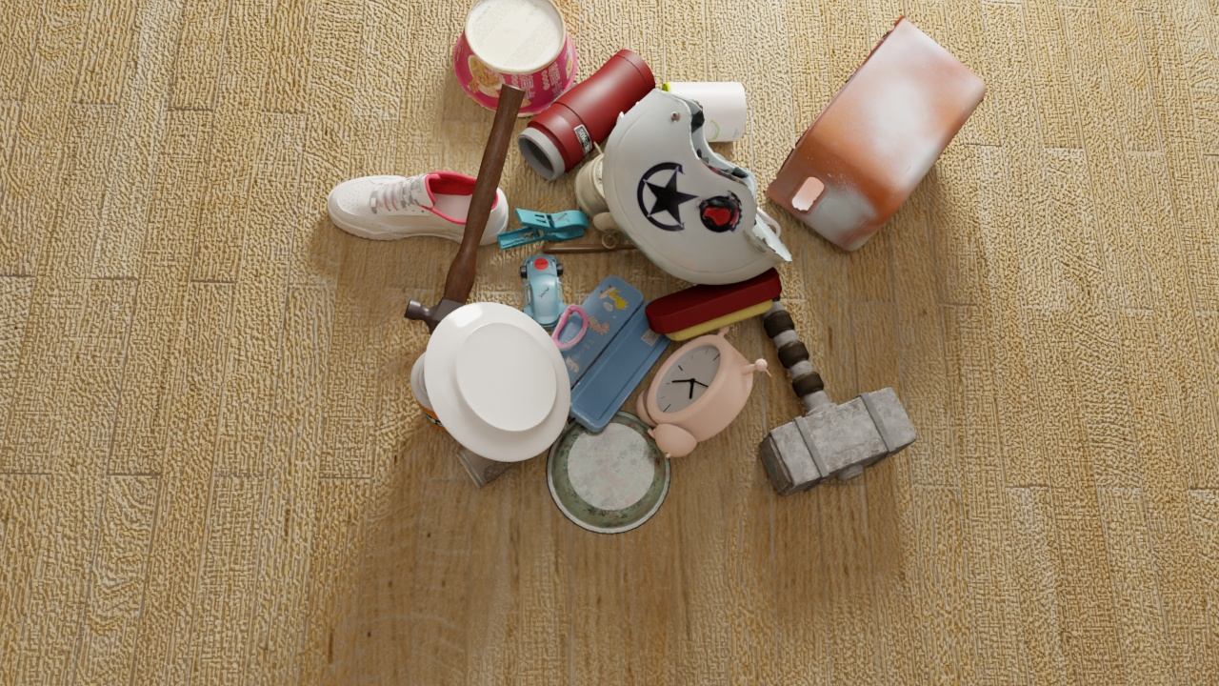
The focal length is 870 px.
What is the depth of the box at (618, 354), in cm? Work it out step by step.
Edges: (645, 304), (570, 400)
Real size across the line of sight ≈ 15.4 cm
Size in pixels = √((645 - 570)² + (400 - 304)²) = 122 px
Distance = focal length · real size / size in pixels = 870 · 15.4 / 122 = 109.8 cm
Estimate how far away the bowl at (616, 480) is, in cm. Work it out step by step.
Edges: (546, 472), (671, 472)
Real size across the line of sight ≈ 15.5 cm
Size in pixels = 671 - 546 = 125 px
Distance = focal length · real size / size in pixels = 870 · 15.5 / 125 = 107.9 cm
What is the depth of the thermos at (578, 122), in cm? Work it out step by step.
Edges: (528, 164), (647, 65)
Real size across the line of sight ≈ 21.4 cm
Size in pixels = √((647 - 528)² + (164 - 65)²) = 155 px
Distance = focal length · real size / size in pixels = 870 · 21.4 / 155 = 120.1 cm
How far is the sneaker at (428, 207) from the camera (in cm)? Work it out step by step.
Edges: (327, 201), (508, 209)
Real size across the line of sight ≈ 23.4 cm
Size in pixels = √((508 - 327)² + (209 - 201)²) = 181 px
Distance = focal length · real size / size in pixels = 870 · 23.4 / 181 = 112.5 cm
